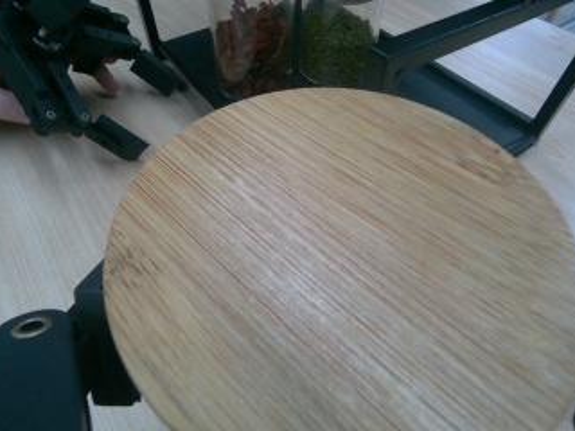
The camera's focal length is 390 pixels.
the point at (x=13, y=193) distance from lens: 28 centimeters
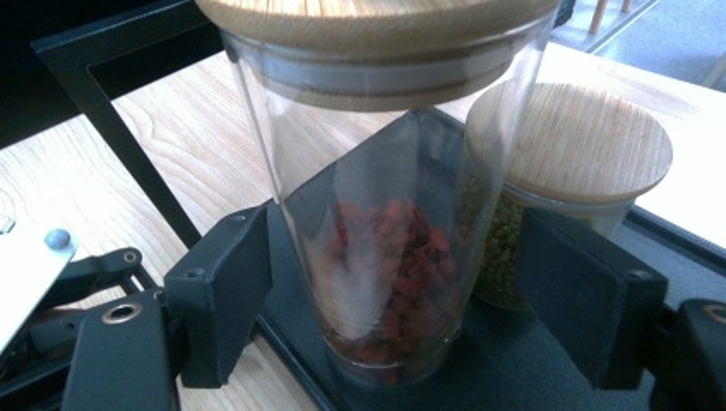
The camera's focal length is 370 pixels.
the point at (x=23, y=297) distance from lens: 9 centimeters
